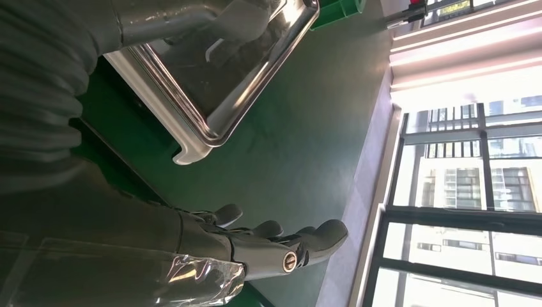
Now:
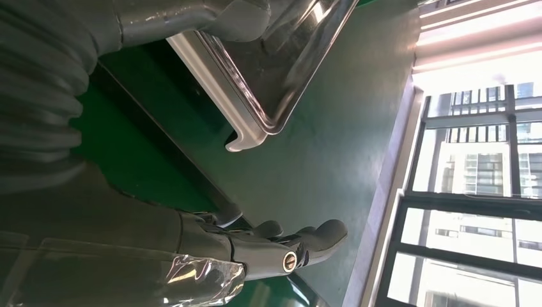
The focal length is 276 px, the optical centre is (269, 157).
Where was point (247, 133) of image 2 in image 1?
[191, 145]
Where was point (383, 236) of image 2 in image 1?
[366, 252]
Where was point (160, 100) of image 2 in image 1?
[104, 112]
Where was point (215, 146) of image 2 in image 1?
[164, 159]
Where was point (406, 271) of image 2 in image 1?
[389, 286]
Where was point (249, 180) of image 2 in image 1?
[204, 194]
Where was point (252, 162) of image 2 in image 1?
[207, 176]
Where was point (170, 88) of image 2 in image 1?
[115, 101]
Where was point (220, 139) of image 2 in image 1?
[169, 152]
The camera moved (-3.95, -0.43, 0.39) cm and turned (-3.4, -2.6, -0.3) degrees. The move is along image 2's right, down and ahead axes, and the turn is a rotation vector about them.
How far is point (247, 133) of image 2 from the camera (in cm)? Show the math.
In image 1: (191, 145)
Lens distortion: small
With the camera's turn undone = (191, 145) rotated by (3.4, 2.6, 0.3) degrees = (204, 128)
Shift in x = 204 − 247 = -43 px
Pixels from centre = 204 − 269 = -65 px
Depth = (focal length × move right − pixels from centre × move ahead) / shift = (276 × (-3.95) − (-65) × 0.39) / (-43) = (-1090.2 − (-25.35)) / (-43) = -1064.85 / (-43) = 24.8 cm
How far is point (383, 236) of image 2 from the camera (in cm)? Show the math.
In image 1: (366, 252)
Lens distortion: small
With the camera's turn undone = (366, 252) rotated by (3.4, 2.6, 0.3) degrees = (378, 236)
Shift in x = 378 − 383 = -5 px, too small to triangulate
Depth ≈ 213.3 cm
